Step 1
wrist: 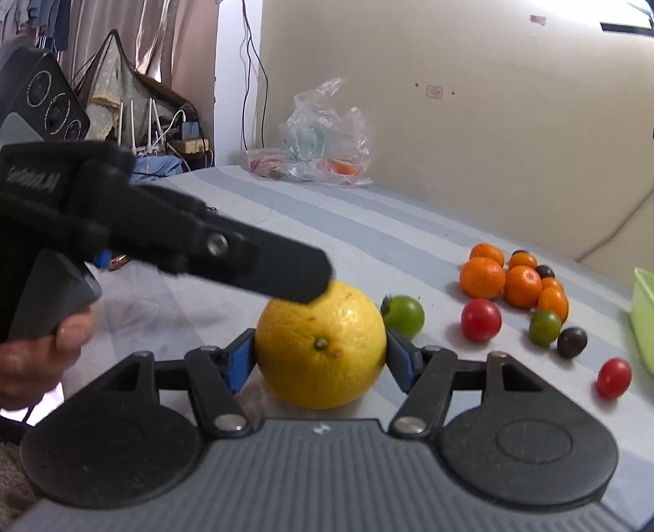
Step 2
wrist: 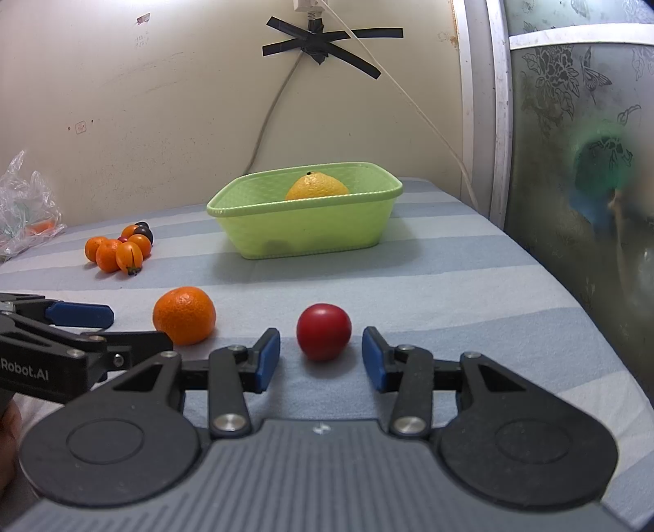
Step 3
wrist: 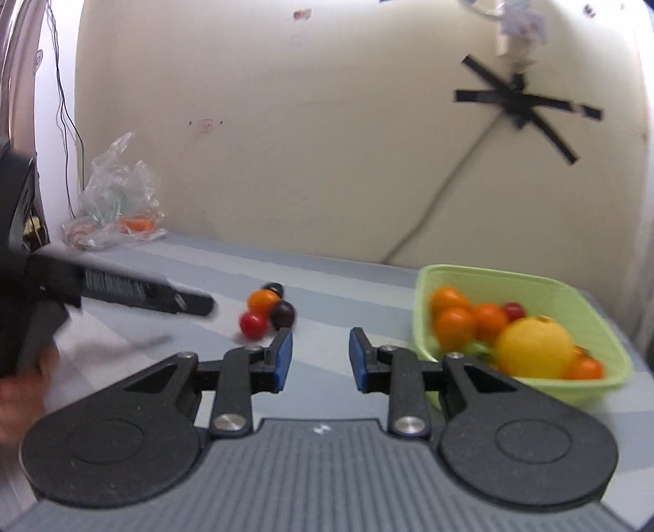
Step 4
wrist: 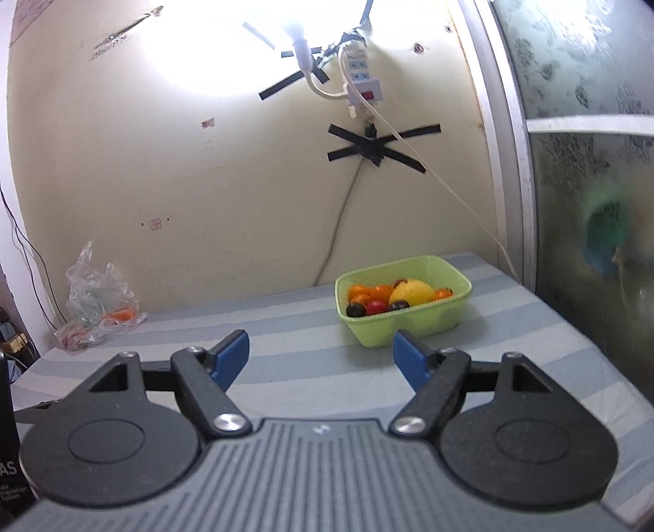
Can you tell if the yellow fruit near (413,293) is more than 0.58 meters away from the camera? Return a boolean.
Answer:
False
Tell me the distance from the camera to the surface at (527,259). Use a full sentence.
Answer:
The surface at (527,259) appears at a camera distance of 0.546 meters.
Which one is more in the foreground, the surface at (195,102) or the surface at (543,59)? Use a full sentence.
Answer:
The surface at (195,102) and the surface at (543,59) differ in depth, and the closer of them is the surface at (543,59).
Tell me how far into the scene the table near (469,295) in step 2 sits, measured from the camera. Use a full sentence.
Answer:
The z-distance from the camera to the table near (469,295) in step 2 is 0.191 meters.
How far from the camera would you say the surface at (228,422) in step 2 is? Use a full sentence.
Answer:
The photo places the surface at (228,422) in step 2 at a depth of 0.058 meters.
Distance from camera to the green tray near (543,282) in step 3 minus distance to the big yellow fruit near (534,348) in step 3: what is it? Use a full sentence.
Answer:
With the big yellow fruit near (534,348) in step 3 set to zero depth, the green tray near (543,282) in step 3 sits at 0.096 meters.
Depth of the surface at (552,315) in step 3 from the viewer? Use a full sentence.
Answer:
In camera coordinates, the surface at (552,315) in step 3 has a depth of 0.244 meters.
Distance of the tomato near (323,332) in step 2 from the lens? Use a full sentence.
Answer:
The distance from the camera to the tomato near (323,332) in step 2 is 0.134 meters.
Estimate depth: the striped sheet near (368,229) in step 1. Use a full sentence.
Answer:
Judging by eye, the striped sheet near (368,229) in step 1 is 0.367 meters from the camera.
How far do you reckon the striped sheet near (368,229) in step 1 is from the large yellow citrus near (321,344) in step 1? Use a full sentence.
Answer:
Taking depth into account, the striped sheet near (368,229) in step 1 and the large yellow citrus near (321,344) in step 1 are 0.277 meters apart.
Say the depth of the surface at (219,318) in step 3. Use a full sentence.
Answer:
The surface at (219,318) in step 3 lies at roughly 0.296 meters from the camera.
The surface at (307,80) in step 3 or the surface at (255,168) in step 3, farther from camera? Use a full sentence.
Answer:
Comparing the surface at (307,80) in step 3 with the surface at (255,168) in step 3, the object at greater depth is the surface at (255,168) in step 3.
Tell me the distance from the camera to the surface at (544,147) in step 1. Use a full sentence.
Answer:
The distance from the camera to the surface at (544,147) in step 1 comes out to 0.367 meters.
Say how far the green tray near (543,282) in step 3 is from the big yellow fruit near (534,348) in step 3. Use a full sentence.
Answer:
From the green tray near (543,282) in step 3 to the big yellow fruit near (534,348) in step 3 it is 0.138 meters.
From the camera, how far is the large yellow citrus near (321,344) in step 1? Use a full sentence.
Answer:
The distance between the lens and the large yellow citrus near (321,344) in step 1 is 0.106 meters.
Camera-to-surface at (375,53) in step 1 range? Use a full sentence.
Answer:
The depth at the surface at (375,53) in step 1 is 0.525 meters.
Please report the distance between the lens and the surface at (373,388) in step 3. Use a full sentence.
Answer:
The surface at (373,388) in step 3 is at a depth of 0.096 meters.
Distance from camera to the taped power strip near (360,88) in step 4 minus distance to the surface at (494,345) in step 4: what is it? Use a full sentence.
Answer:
Behind the surface at (494,345) in step 4, at a greater camera distance, sits the taped power strip near (360,88) in step 4, by 0.159 meters.
